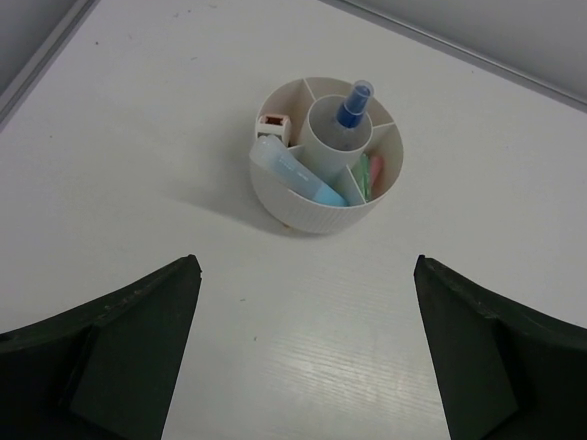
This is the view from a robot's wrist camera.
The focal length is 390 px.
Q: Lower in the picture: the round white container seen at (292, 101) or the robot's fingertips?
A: the robot's fingertips
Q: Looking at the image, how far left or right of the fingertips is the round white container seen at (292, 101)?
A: left 23 millimetres
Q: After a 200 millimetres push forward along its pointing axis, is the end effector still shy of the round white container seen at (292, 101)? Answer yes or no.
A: yes
